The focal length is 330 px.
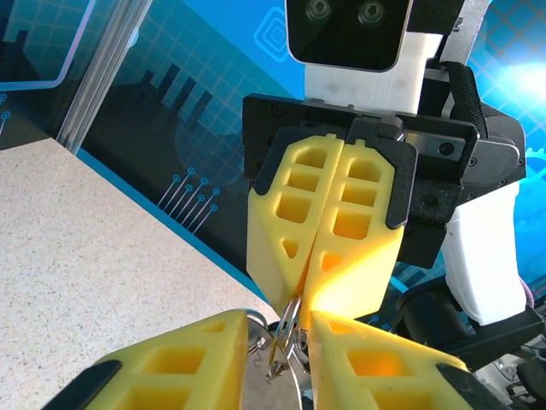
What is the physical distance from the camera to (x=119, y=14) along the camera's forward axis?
631mm

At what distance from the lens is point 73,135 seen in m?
0.76

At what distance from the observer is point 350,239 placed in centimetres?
9.7

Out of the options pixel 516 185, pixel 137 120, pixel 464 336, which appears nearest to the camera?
pixel 516 185

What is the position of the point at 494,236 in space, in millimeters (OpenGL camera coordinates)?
(188, -27, -279)

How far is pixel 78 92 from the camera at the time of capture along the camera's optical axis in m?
0.70

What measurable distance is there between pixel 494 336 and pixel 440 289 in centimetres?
7.6

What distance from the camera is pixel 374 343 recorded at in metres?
0.07

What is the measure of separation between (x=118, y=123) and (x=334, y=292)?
2.579 feet

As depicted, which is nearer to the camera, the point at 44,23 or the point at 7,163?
the point at 44,23

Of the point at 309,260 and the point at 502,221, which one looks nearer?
the point at 309,260

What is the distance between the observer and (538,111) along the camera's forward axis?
1.905 ft

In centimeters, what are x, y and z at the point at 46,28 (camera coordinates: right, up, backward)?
(-36.4, 28.2, -52.8)

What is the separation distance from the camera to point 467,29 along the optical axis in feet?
0.61

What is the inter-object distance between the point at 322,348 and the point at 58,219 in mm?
667

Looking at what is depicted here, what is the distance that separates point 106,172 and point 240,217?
338 mm

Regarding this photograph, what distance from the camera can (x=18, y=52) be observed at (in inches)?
20.28

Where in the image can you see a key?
(275, 376)
